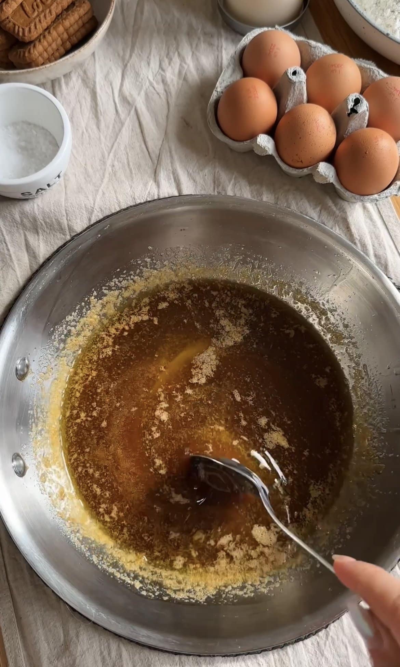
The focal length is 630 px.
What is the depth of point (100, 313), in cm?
44.3
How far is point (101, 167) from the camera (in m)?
0.457
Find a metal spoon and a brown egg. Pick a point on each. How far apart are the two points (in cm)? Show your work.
Metal spoon: pixel (253, 485), depth ≈ 40.9 cm
Brown egg: pixel (305, 136), depth ≈ 42.2 cm
Difference across the image ≈ 23.2 cm
Depth difference = 42.2 - 40.9 = 1.3 cm
Straight-line distance = √(difference across the image² + depth difference²) = √(23.2² + 1.3²) = 23.2 cm
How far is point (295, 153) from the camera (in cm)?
43.0
